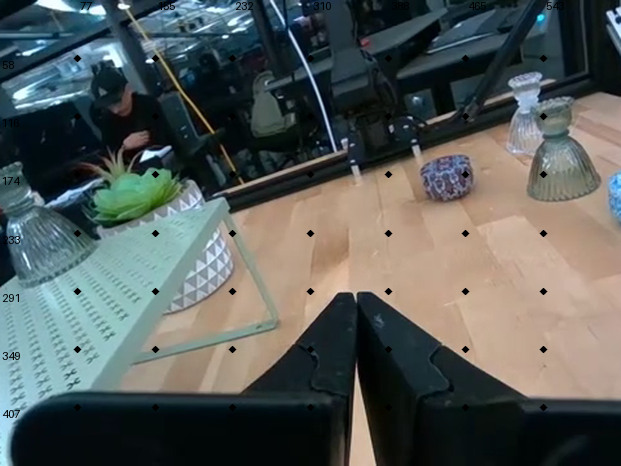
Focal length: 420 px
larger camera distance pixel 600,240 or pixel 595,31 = pixel 595,31
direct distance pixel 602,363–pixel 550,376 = 32 mm
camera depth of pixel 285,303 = 458 mm
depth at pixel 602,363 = 259 mm
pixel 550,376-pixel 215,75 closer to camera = pixel 550,376
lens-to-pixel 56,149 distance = 3089 mm
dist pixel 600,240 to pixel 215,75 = 2916 mm
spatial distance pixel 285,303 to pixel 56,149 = 3291 mm
